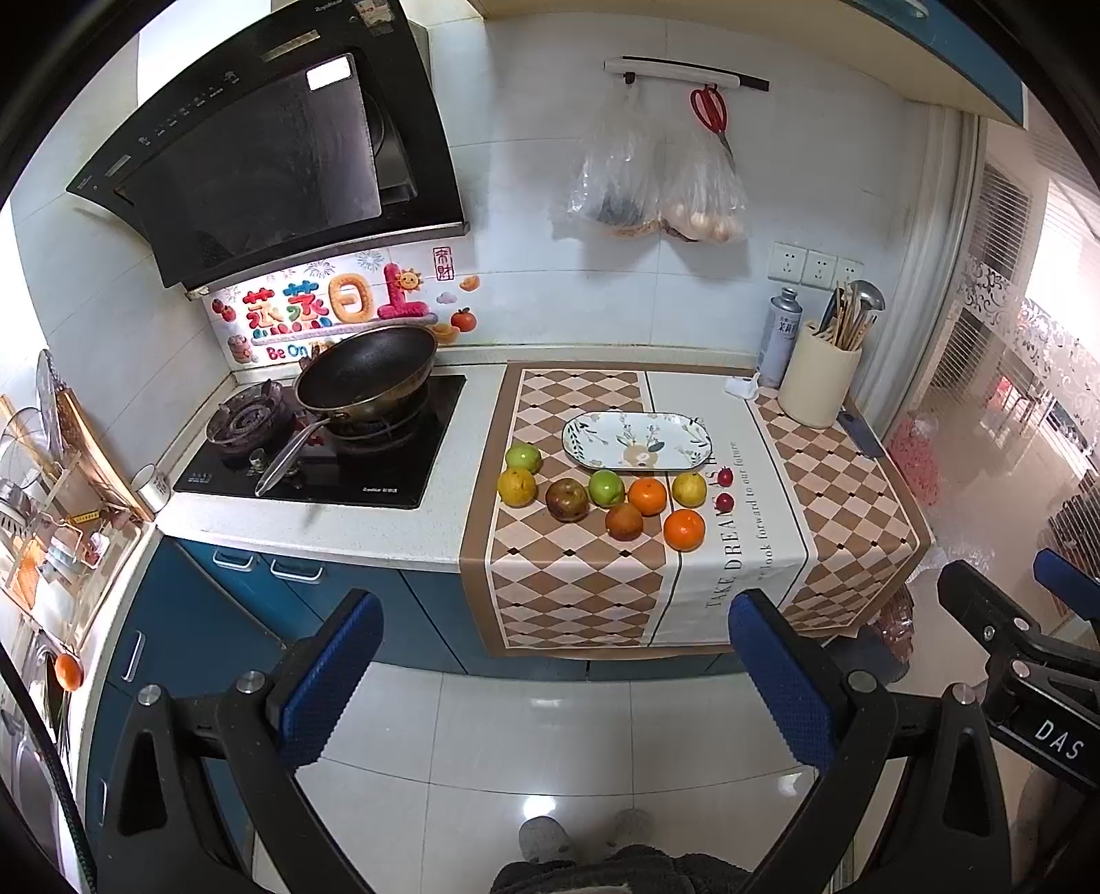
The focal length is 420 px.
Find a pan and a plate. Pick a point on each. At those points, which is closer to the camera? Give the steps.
Pan: pixel (368, 373), depth ≈ 86.1 cm
Plate: pixel (662, 442), depth ≈ 78.1 cm
Comparison: 78.1 < 86.1
Answer: plate
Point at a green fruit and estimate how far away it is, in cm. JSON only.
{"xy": [605, 485], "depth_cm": 66.0}
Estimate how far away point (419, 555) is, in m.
0.63
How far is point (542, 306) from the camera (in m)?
0.92
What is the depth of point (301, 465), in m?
0.77
